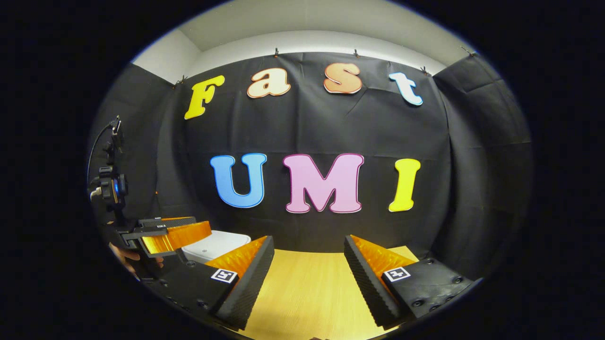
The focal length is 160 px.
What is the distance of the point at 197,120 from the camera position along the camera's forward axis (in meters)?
0.712

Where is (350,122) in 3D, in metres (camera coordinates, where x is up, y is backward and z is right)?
(0.266, -0.629, 0.211)

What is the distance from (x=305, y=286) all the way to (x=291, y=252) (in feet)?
1.017

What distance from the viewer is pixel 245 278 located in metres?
0.066

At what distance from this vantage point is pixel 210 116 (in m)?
0.703

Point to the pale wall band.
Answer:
(311,39)

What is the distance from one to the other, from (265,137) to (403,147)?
2.203 ft

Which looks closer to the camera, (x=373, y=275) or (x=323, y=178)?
(x=373, y=275)

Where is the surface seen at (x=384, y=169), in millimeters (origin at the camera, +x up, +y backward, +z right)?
(23, -638, 377)

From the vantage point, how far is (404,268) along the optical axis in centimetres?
5.9

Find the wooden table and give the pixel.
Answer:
(302, 292)

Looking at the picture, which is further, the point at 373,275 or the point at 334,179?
the point at 334,179

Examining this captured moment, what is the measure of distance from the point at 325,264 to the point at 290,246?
0.235 m

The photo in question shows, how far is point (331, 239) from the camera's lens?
0.739 metres

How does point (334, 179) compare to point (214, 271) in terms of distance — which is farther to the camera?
point (334, 179)

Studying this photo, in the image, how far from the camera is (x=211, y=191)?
76.1cm

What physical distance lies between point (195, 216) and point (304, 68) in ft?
3.982

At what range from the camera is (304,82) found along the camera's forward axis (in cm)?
62.4

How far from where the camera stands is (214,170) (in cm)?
74.3
